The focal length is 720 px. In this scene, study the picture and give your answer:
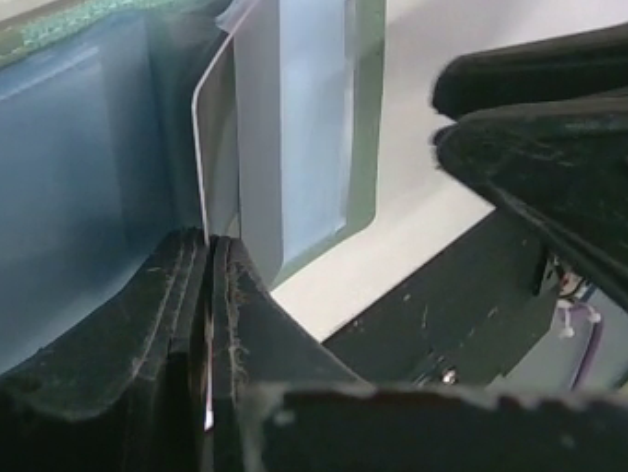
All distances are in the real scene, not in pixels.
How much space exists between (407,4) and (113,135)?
0.348 feet

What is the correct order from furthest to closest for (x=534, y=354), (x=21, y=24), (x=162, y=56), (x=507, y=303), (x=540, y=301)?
(x=534, y=354) > (x=540, y=301) > (x=507, y=303) > (x=162, y=56) > (x=21, y=24)

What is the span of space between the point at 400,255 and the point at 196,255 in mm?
156

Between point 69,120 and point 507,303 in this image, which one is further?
point 507,303

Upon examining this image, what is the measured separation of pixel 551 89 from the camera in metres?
0.170

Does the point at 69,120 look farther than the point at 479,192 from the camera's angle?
No

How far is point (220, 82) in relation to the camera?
15.0cm

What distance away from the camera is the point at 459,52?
0.240 metres

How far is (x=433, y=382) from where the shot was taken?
0.342 m

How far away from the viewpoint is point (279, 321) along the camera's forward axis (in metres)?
0.096

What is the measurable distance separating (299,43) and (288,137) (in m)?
0.025

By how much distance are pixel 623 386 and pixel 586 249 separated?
64.4 centimetres

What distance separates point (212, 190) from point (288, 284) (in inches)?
2.75

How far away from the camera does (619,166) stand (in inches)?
5.77

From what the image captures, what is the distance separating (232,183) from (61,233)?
48mm

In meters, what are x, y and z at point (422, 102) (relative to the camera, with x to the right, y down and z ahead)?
(0.035, -0.043, 0.236)

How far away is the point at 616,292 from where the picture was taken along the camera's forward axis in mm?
157

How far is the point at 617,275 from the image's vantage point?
0.520 ft

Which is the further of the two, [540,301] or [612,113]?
[540,301]

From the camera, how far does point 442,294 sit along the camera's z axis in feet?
1.044

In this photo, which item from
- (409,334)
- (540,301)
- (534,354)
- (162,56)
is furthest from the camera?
(534,354)

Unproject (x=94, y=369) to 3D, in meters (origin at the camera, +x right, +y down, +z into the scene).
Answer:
(-0.024, 0.014, 0.078)

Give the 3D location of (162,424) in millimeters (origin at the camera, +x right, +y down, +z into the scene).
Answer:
(-15, 18, 70)
